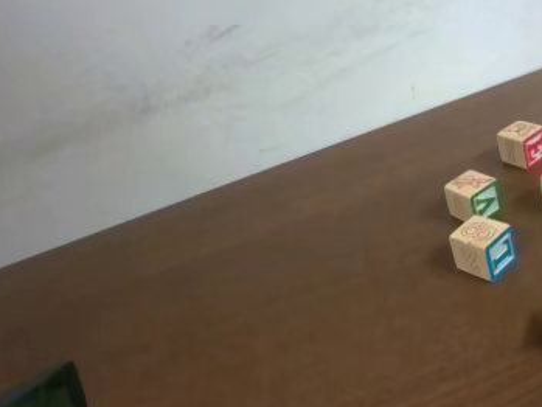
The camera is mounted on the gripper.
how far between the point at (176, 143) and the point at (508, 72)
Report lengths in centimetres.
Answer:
approximately 41.5 centimetres
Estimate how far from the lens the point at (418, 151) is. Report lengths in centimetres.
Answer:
approximately 52.8 centimetres
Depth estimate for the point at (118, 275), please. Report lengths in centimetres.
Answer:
approximately 55.7 centimetres
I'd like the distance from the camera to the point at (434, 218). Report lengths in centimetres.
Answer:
approximately 41.8 centimetres
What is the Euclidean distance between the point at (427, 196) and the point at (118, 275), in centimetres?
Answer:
approximately 33.2 centimetres
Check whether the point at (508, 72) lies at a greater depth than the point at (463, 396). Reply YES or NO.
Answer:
YES
